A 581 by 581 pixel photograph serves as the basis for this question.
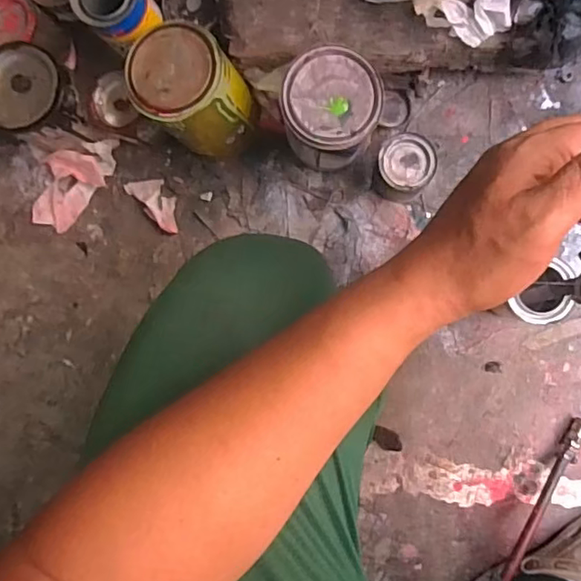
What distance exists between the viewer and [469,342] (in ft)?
2.20

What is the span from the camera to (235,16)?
1.960 ft

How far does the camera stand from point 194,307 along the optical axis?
14.50 inches

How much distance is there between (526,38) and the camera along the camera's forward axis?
1.814 ft

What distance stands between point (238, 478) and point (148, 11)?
546mm

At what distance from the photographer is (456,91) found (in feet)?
2.18

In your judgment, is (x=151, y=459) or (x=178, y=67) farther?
(x=178, y=67)

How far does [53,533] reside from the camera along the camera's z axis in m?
0.28

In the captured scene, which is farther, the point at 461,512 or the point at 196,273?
the point at 461,512

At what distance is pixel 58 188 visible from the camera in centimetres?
72.4

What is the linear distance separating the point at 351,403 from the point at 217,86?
404 millimetres

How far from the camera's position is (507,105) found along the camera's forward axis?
0.66 metres

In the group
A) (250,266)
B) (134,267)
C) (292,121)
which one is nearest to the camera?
(250,266)

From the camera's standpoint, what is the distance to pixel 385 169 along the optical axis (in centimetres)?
60.4

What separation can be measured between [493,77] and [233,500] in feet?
1.97

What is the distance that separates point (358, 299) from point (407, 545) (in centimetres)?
52.5

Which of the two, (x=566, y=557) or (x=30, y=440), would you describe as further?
(x=30, y=440)

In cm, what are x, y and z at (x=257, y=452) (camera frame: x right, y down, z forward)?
(-1.4, 7.9, 27.5)

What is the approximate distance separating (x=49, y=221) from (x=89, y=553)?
1.823 ft

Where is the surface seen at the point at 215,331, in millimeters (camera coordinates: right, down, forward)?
(-45, 26, 356)

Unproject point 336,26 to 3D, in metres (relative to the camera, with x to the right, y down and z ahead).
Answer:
(0.052, -0.284, 0.590)

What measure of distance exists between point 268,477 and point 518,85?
589 mm

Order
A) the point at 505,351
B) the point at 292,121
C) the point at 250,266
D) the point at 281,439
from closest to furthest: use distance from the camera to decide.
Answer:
the point at 281,439
the point at 250,266
the point at 292,121
the point at 505,351
